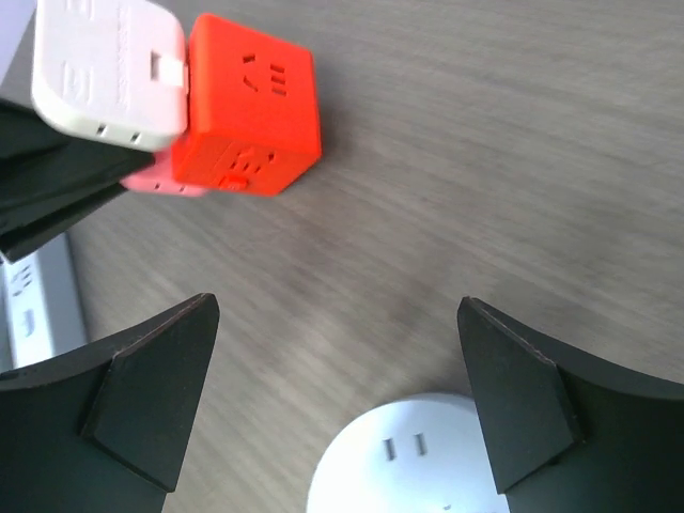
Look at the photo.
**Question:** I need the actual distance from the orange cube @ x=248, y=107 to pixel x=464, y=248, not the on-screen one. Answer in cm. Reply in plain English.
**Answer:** The direct distance between the orange cube @ x=248, y=107 and pixel x=464, y=248 works out to 11.7 cm.

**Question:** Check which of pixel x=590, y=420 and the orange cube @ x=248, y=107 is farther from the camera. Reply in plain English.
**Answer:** Of pixel x=590, y=420 and the orange cube @ x=248, y=107, the one with the larger depth is the orange cube @ x=248, y=107.

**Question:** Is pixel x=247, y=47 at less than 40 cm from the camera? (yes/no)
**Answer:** yes

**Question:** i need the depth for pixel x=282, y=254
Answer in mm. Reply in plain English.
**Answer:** From the lens, pixel x=282, y=254 is about 240 mm away.

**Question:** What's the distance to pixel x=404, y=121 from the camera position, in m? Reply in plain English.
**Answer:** The depth of pixel x=404, y=121 is 0.218 m.

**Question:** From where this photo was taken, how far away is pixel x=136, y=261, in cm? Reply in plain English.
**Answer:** The distance between the lens and pixel x=136, y=261 is 29.8 cm.

